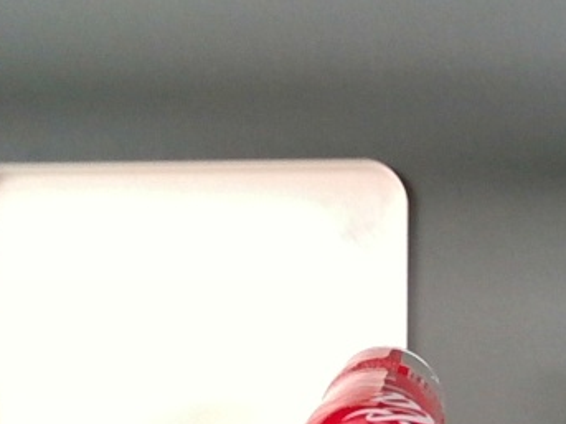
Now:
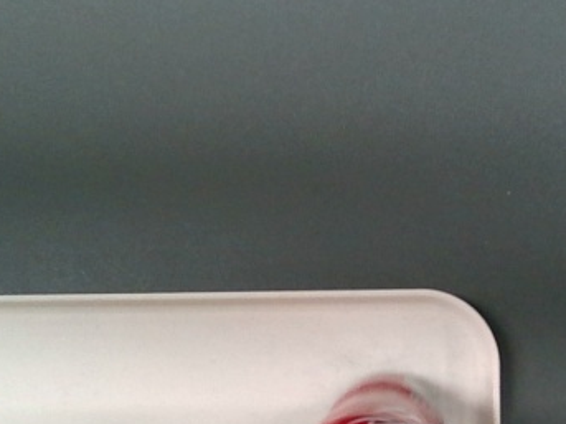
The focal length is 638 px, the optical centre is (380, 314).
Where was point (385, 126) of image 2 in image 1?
[345, 65]
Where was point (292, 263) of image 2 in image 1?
[291, 147]
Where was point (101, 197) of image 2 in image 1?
[176, 106]
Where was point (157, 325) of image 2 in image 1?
[212, 184]
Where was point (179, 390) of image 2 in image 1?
[225, 221]
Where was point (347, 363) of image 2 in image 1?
[322, 206]
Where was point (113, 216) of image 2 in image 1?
[183, 118]
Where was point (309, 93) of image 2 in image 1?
[300, 44]
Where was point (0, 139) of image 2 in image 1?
[113, 69]
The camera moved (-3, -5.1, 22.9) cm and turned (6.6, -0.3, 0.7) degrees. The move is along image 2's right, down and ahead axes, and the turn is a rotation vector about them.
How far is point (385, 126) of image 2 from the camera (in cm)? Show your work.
Match in image 1: (345, 65)
Lens distortion: small
With the camera's turn undone = (345, 65) rotated by (-6.6, 0.3, -0.7) degrees = (347, 147)
Parallax in x = 347 − 385 = -38 px
Pixels from centre = 347 − 380 = -33 px
Depth = (focal length × move right − pixels from centre × move ahead) ÷ parallax = (638 × (-3) − (-33) × 22.9) ÷ (-38) = (-1914 − (-755.7)) ÷ (-38) = -1158.3 ÷ (-38) = 30.5 cm
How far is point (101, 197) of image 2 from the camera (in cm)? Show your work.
Match in image 1: (176, 106)
Lens distortion: small
With the camera's turn undone = (176, 106) rotated by (-6.6, 0.3, -0.7) degrees = (184, 187)
Parallax in x = 184 − 101 = 83 px
Pixels from centre = 184 − 380 = -196 px
Depth = (focal length × move right − pixels from centre × move ahead) ÷ parallax = (638 × (-3) − (-196) × 22.9) ÷ 83 = (-1914 − (-4488.4)) ÷ 83 = 2574.4 ÷ 83 = 31.0 cm
